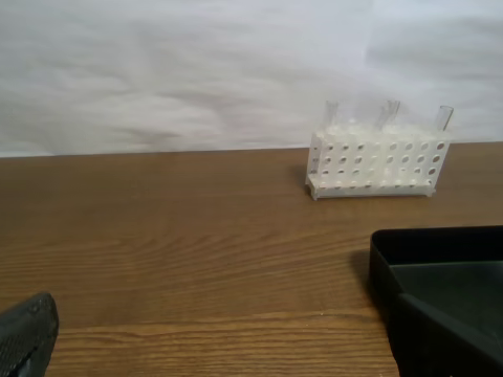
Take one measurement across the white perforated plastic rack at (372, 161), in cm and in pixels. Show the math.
True span ≈ 18.0 cm
Opposite edges: (309, 152), (447, 147)
Span in the image = √((447 − 309)² + (152 − 147)²) = 138 px
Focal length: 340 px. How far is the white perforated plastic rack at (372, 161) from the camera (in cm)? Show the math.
Depth = focal length × true span ÷ span in the image = 340 × 18.0 ÷ 138 = 44.3 cm
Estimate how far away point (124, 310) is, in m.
0.315
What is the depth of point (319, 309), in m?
0.313
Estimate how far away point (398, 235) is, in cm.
34.5
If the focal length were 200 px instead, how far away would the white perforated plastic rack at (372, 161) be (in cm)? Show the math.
Depth = focal length × true span ÷ span in the image = 200 × 18.0 ÷ 138 = 26.1 cm
